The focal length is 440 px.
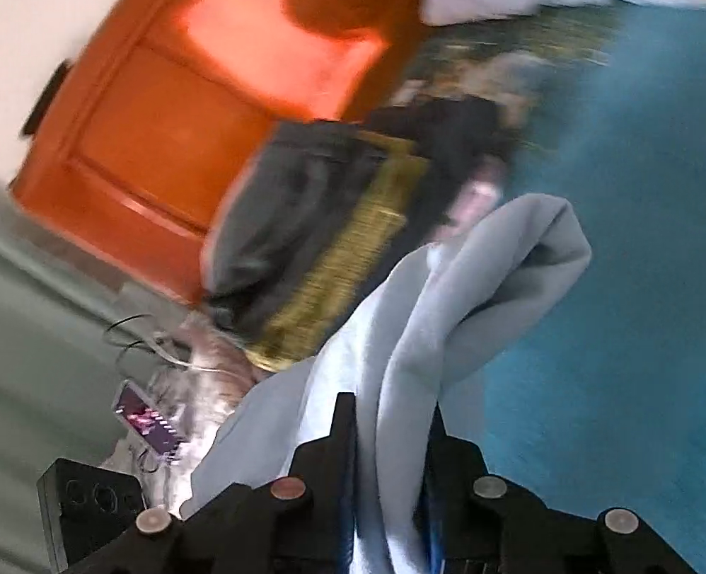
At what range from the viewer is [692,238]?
246 mm

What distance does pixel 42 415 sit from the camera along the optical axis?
96.1 centimetres

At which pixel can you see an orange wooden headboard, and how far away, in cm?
(212, 76), 74.4 cm

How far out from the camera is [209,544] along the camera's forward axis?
0.07 meters

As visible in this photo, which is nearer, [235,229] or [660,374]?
[660,374]

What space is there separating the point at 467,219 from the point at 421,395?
388 millimetres

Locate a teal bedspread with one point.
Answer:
(700, 345)

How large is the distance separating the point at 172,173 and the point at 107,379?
60.7 cm

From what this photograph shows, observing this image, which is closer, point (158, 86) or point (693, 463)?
point (693, 463)

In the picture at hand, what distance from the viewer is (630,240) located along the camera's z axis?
0.29 metres

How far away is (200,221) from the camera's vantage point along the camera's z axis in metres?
0.83

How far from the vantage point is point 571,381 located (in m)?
0.28

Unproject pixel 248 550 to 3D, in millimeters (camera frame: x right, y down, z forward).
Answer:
(-18, 43, 61)

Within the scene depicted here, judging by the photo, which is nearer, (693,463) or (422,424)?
(422,424)

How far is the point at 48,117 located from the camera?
676 millimetres

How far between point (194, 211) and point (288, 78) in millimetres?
324

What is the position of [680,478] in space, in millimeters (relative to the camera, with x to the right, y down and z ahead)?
(193, 114, 185)

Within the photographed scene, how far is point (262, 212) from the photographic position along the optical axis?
40.1 cm

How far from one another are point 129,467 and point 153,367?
0.28 metres
